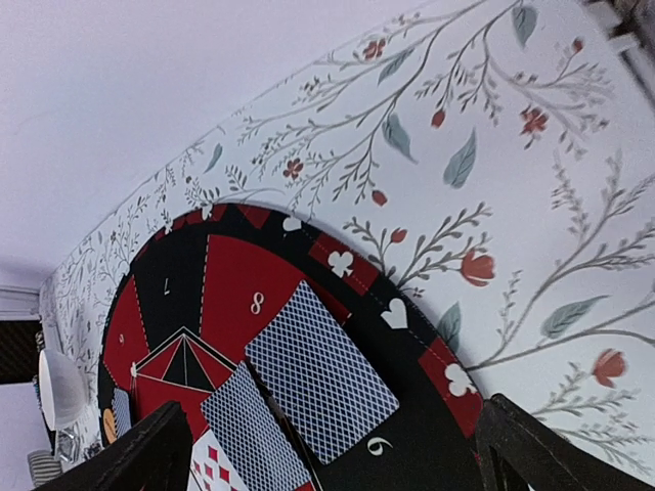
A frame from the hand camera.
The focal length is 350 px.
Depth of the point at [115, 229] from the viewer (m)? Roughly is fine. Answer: roughly 0.38 metres
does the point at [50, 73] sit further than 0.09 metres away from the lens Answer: yes
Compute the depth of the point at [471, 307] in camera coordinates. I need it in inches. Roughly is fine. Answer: roughly 6 inches
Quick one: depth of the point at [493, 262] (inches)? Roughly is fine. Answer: roughly 5 inches
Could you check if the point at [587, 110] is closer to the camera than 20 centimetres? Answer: yes
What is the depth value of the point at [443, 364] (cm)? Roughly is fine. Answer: roughly 14 centimetres
